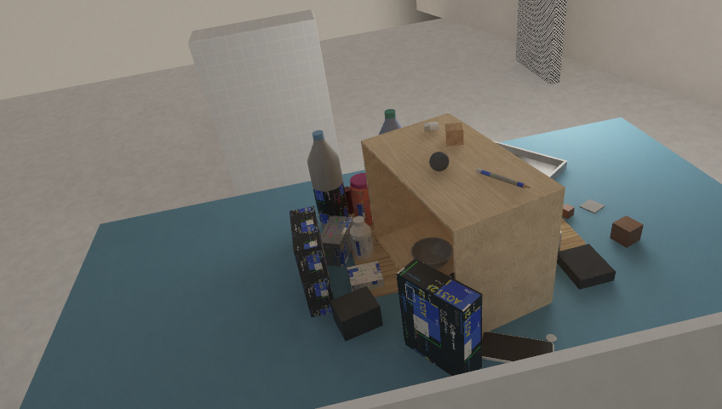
If I'm looking through this camera, how far away is the tile @ [592, 206]?
Answer: 1.426 meters.
How much further from the lens than the box @ [356, 313] is the jar @ [361, 197]?
Answer: 0.306 meters.
How far into the scene is the phone @ [512, 348], counting from the camera?
Answer: 1.065 meters.
Tell me which of the spot at pixel [93, 383] and the spot at pixel [4, 314] sits nearer to the lens.
Answer: The spot at pixel [93, 383].
what depth is the spot at pixel [410, 155] at
Answer: 1.171 meters.
Along the viewing direction, how far away is the spot at pixel [345, 314]?
Answer: 1.127 meters.
the camera and the spot at pixel [526, 296] less than 3 meters apart? Reply YES or NO.
Answer: YES.
